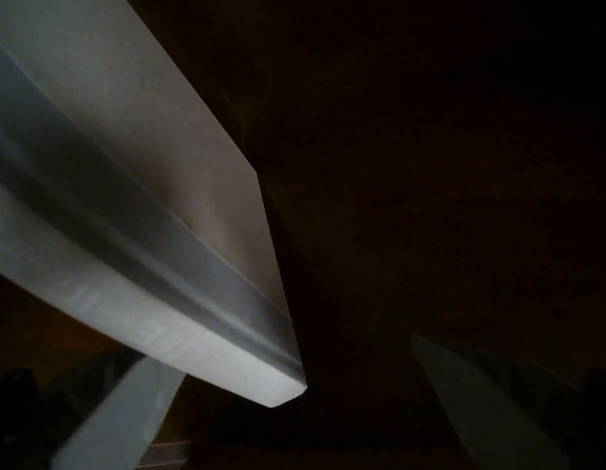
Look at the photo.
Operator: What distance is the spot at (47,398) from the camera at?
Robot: Measured from the camera, the spot at (47,398) is 5.3 cm away.
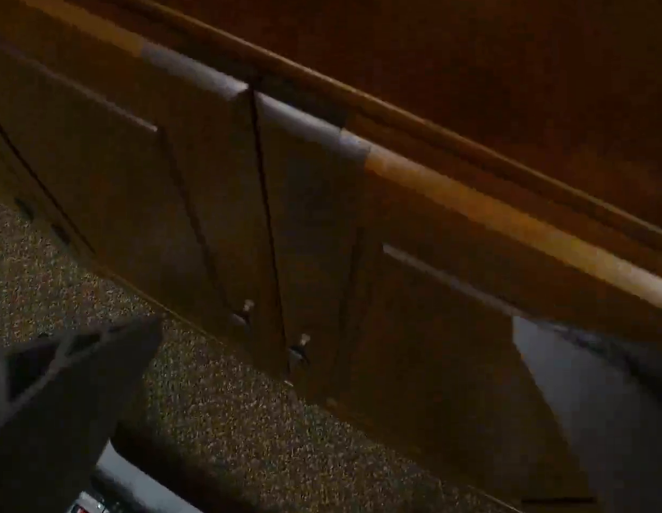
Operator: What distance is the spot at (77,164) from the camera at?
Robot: Measured from the camera, the spot at (77,164) is 44.8 cm away.
